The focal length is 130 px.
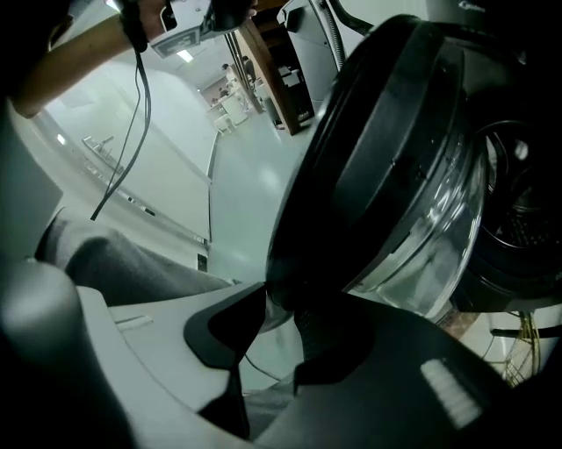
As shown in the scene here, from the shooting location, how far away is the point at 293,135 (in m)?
1.386

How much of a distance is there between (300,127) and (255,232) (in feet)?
4.232

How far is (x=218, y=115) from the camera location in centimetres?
272.0

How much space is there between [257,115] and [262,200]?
266.9 centimetres

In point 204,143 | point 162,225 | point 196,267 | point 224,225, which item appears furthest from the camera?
point 204,143

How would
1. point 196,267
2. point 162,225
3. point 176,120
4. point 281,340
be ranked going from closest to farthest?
point 281,340 → point 162,225 → point 196,267 → point 176,120

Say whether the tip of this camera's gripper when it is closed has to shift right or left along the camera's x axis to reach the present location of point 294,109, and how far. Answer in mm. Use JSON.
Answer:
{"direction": "right", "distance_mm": 139}

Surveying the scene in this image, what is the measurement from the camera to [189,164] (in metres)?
1.292

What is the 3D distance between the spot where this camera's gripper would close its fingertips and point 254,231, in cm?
87.3

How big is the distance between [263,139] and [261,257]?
159.3 centimetres

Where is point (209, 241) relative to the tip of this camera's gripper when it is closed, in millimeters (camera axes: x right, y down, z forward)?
(-630, 143, 964)

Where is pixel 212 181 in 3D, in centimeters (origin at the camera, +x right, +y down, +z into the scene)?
(-95.0, -50.9, 164.4)

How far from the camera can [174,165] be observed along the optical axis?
104.8cm

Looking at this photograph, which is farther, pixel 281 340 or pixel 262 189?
pixel 262 189

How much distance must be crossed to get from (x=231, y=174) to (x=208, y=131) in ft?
6.141

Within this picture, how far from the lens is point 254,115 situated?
2655 millimetres

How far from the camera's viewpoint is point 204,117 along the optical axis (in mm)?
2392

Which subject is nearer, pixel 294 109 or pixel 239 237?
pixel 239 237

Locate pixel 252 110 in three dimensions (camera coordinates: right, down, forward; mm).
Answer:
(-789, -2902, 2916)

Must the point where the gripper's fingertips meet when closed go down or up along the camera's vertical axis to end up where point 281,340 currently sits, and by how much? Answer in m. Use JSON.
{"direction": "down", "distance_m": 0.567}

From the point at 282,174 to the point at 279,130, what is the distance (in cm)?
95.0

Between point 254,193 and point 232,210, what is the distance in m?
0.255

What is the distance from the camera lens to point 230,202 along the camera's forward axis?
1.244 meters

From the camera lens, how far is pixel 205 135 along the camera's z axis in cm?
210.1

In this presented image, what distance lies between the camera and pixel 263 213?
100.6cm

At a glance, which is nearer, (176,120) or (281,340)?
(281,340)

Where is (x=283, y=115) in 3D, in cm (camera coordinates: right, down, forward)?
(1.3, -109.4, 118.2)
